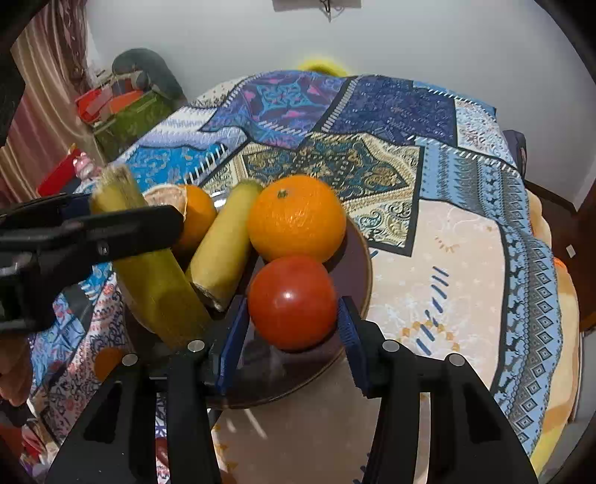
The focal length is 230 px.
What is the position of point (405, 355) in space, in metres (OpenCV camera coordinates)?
(0.040, 0.038, 0.066)

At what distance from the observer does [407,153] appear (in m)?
0.243

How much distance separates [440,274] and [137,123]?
154.4cm

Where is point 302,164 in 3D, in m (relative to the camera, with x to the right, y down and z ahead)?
(0.014, -0.101, 0.270)

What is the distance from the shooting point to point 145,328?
0.140 meters

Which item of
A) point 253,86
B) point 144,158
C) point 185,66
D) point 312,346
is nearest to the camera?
point 312,346

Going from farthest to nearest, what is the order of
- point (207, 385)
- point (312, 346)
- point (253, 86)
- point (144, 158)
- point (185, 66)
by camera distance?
point (185, 66) → point (253, 86) → point (144, 158) → point (312, 346) → point (207, 385)

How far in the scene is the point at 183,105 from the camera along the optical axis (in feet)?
4.011

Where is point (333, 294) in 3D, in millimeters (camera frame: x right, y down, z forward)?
(21, 24, 111)

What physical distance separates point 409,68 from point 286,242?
119.2 cm

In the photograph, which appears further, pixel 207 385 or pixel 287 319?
pixel 287 319

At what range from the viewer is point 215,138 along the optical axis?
0.305 meters

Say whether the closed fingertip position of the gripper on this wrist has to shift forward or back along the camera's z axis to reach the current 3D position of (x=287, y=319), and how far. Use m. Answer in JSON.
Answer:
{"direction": "back", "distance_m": 0.027}

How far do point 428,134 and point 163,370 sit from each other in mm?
372

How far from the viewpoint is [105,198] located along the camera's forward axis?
0.085 metres

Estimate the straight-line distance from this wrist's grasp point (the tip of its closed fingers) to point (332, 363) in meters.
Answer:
0.038

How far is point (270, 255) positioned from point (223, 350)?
8.0cm

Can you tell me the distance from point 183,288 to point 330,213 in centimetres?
9.6

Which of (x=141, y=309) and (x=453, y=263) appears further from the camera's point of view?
(x=453, y=263)

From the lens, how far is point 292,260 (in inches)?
4.71

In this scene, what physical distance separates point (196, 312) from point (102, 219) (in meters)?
0.078

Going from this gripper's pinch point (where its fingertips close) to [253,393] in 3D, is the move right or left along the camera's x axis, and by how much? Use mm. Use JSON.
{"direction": "left", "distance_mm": 21}

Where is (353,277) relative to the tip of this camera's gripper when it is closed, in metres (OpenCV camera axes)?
(0.039, -0.017, 0.014)

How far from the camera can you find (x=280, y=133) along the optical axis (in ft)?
1.033

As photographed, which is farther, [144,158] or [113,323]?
[144,158]

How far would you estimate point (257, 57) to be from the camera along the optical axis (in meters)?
0.904

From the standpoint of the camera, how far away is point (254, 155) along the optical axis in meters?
0.291
